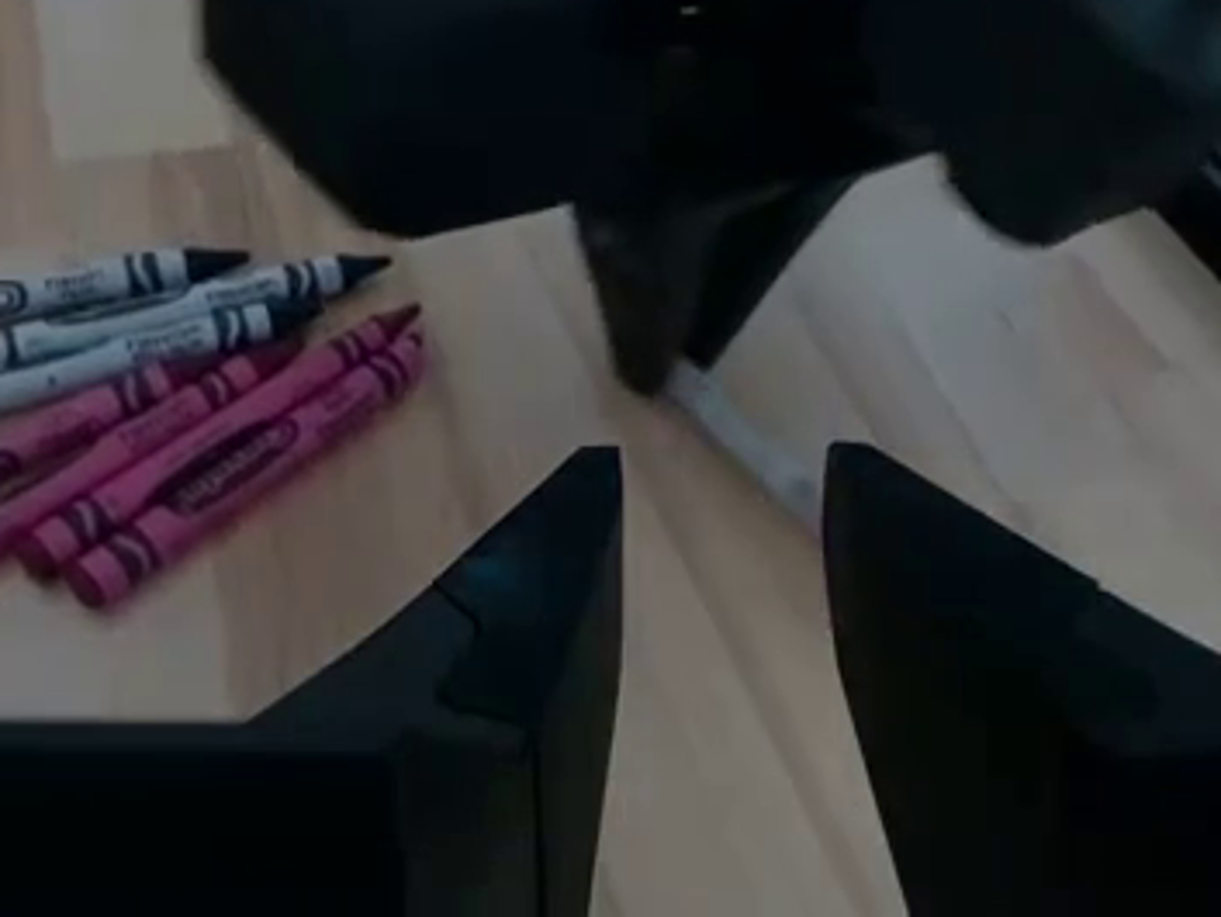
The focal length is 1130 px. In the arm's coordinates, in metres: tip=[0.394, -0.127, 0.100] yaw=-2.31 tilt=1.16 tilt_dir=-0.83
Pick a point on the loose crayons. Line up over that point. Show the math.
Loose crayons: pixel (60, 420)
Spot straight below the gripper: (545, 865)
Offset right in the picture ≈ -0.097 m
Offset up in the picture ≈ 0.070 m
Picture right, in the arm's axes = (cos(yaw), sin(yaw)) = (cos(-2.31), sin(-2.31)) = (-0.674, -0.739)
Picture up, in the arm's axes = (-sin(yaw), cos(yaw)) = (0.739, -0.674)
Move = offset right × picture right + offset up × picture up = -0.097 × (-0.674, -0.739) + 0.070 × (0.739, -0.674) = (0.117, 0.025) m
Goal = tip + move = (0.394, -0.127) + (0.117, 0.025) = (0.511, -0.102) m
Distance to move = √(0.117² + 0.025²) = 0.120 m
Lined up before the move (within 0.02 m)? 0.120 ≥ 0.02, so no
